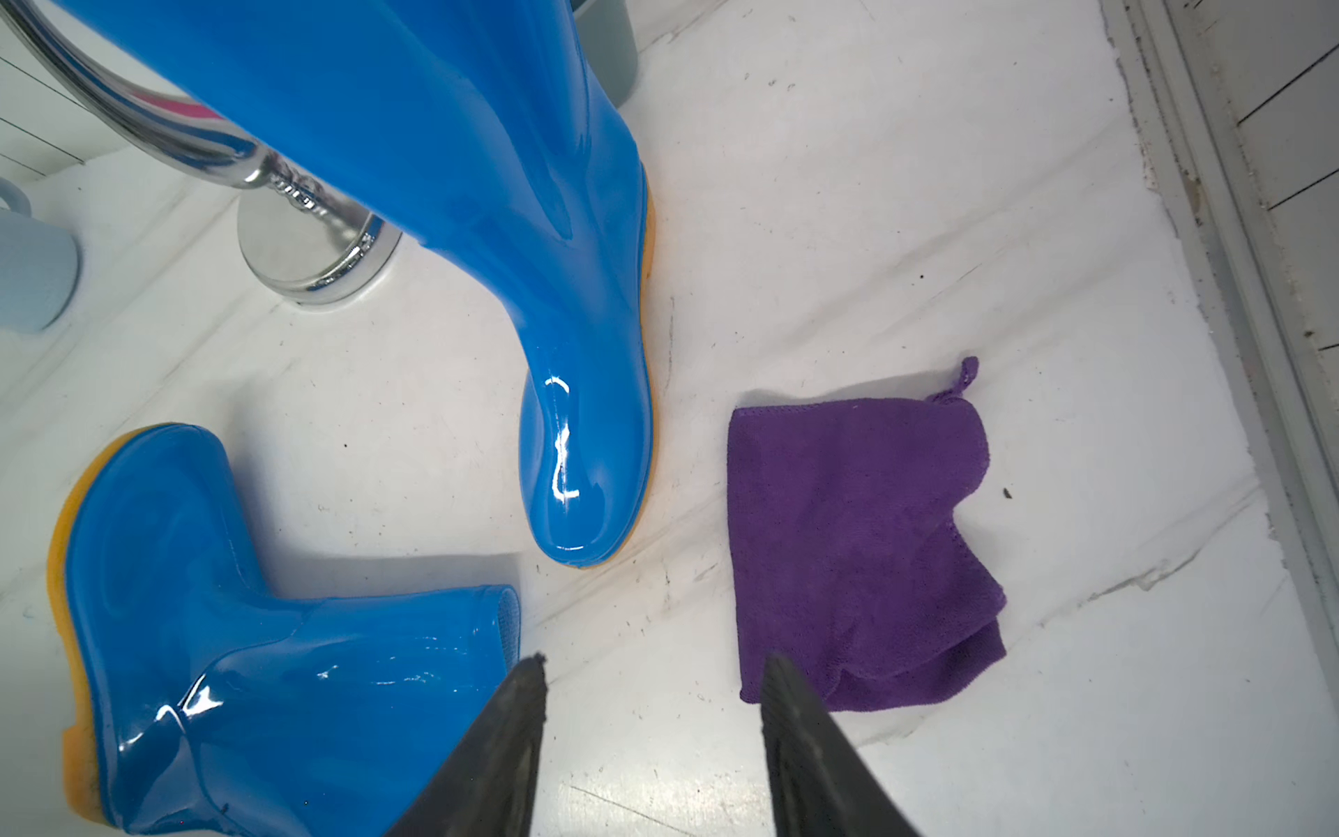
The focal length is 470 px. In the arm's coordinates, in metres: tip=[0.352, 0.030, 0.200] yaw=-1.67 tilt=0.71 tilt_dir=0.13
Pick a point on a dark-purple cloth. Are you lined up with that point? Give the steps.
Dark-purple cloth: at (867, 591)
Going straight down, the gripper lands at: (717, 585)
Gap right in the image ≈ 0.075 m
Gap up in the image ≈ 0.002 m
Image right, in the arm's axes = (cos(yaw), sin(yaw)) = (cos(-1.67), sin(-1.67)) = (-0.099, -0.995)
Image up, in the arm's axes = (-sin(yaw), cos(yaw)) = (0.995, -0.099)
Move = gap right * image right + gap up * image up = 0.075 * (-0.099, -0.995) + 0.002 * (0.995, -0.099) = (-0.005, -0.075) m
Target = tip + move = (0.352, 0.030) + (-0.005, -0.075) = (0.347, -0.045) m
Length of the move = sqrt((-0.005)^2 + (-0.075)^2) = 0.075 m
Lined up (within 0.02 m)? 0.075 >= 0.02, so no
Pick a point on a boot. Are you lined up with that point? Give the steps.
Boot: at (267, 716)
Going straight down, the gripper lands at: (717, 585)
Gap right in the image ≈ -0.281 m
Gap up in the image ≈ -0.078 m
Image right, in the arm's axes = (cos(yaw), sin(yaw)) = (cos(-1.67), sin(-1.67)) = (-0.099, -0.995)
Image up, in the arm's axes = (-sin(yaw), cos(yaw)) = (0.995, -0.099)
Move = gap right * image right + gap up * image up = -0.281 * (-0.099, -0.995) + (-0.078) * (0.995, -0.099) = (-0.050, 0.287) m
Target = tip + move = (0.352, 0.030) + (-0.050, 0.287) = (0.302, 0.317) m
Length of the move = sqrt((-0.050)^2 + 0.287^2) = 0.291 m
Lined up (within 0.02 m)? 0.291 >= 0.02, so no
